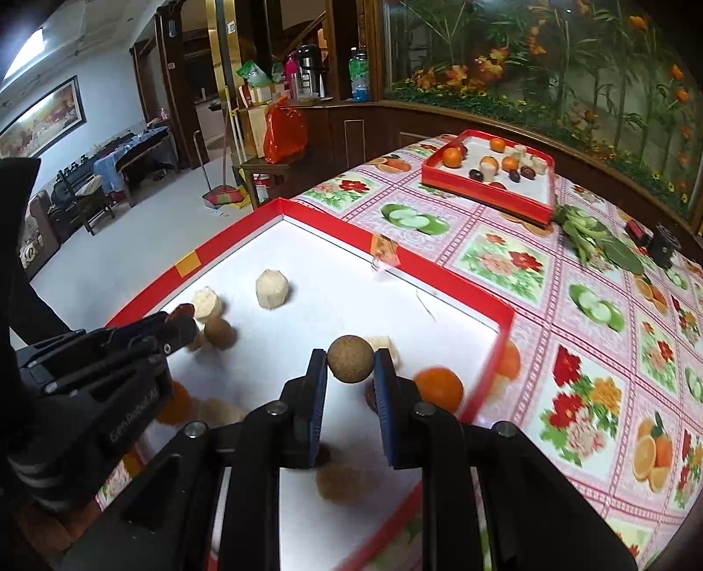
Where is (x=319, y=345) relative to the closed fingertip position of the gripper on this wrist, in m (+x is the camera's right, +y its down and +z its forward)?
(-0.022, 0.003, 0.060)

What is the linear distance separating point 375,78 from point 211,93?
408.0 cm

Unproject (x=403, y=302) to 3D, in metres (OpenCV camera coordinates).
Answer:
(0.045, 0.010, 0.216)

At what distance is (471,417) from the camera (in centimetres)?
12.8

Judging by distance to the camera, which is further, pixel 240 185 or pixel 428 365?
pixel 240 185

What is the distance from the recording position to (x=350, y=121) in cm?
120.4

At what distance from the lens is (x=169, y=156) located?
9.223ft

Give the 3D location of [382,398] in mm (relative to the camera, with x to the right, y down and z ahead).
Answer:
(12, 37, 87)

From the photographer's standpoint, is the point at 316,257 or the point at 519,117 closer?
the point at 316,257

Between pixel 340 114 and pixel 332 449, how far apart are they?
1.44 metres

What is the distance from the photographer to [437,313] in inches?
8.11

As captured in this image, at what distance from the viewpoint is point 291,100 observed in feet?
4.05

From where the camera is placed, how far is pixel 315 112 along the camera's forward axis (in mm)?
1188

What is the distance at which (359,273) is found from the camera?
0.779 feet

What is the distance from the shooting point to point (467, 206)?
327 mm

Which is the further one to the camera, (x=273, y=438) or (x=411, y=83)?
(x=411, y=83)

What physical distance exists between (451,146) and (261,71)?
1668 millimetres

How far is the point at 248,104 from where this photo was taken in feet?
4.71

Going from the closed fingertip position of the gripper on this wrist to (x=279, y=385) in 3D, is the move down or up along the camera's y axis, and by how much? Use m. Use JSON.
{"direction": "down", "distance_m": 0.027}

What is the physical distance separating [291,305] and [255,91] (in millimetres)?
1840

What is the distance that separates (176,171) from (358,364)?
13.108 ft

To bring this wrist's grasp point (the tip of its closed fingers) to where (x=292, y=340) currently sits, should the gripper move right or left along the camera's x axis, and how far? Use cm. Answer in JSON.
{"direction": "left", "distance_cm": 4.2}

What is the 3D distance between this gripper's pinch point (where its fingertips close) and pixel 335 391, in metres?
0.05

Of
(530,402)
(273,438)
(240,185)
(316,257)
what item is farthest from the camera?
(240,185)

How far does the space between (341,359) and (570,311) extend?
235 mm

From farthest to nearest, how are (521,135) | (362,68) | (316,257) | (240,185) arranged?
(240,185)
(362,68)
(521,135)
(316,257)

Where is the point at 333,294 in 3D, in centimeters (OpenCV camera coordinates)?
(-1.2, 0.4, 22.2)
